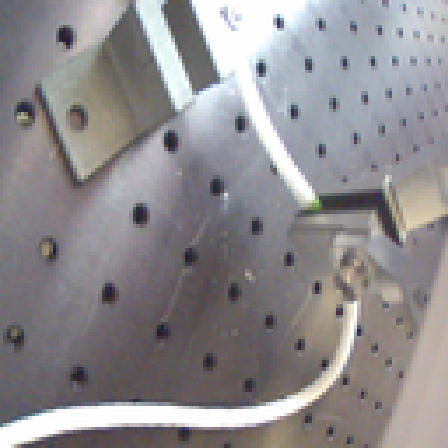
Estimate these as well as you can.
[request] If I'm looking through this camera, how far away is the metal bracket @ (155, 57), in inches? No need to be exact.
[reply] 4
